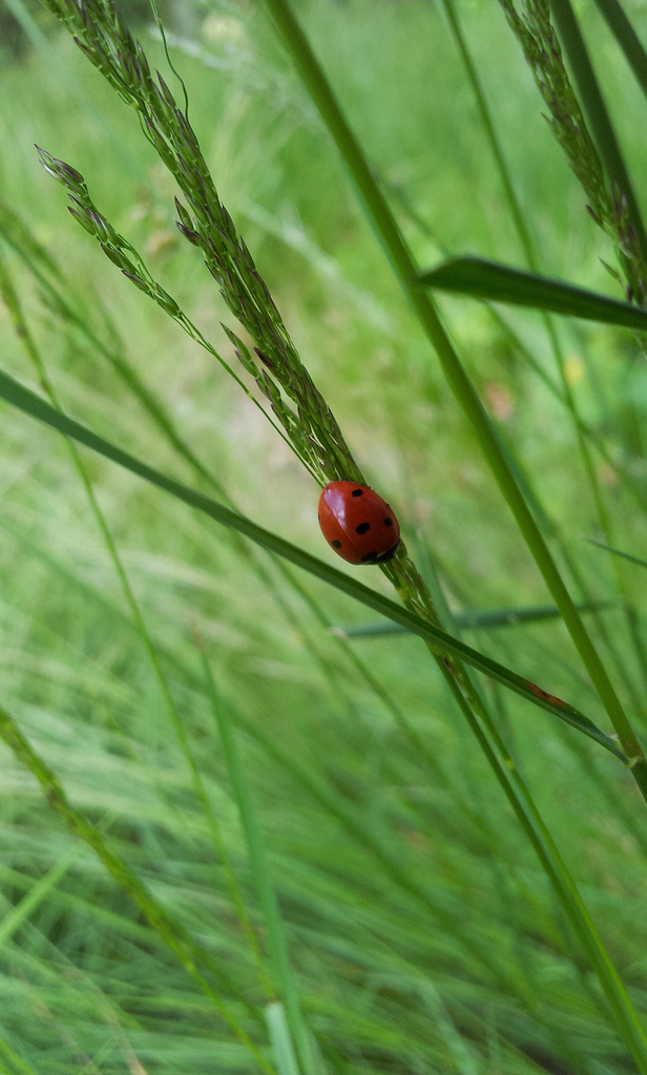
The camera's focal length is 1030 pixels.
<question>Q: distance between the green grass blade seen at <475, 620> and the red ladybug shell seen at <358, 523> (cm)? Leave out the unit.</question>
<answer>1.8</answer>
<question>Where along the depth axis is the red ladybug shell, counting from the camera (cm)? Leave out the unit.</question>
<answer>7.3</answer>
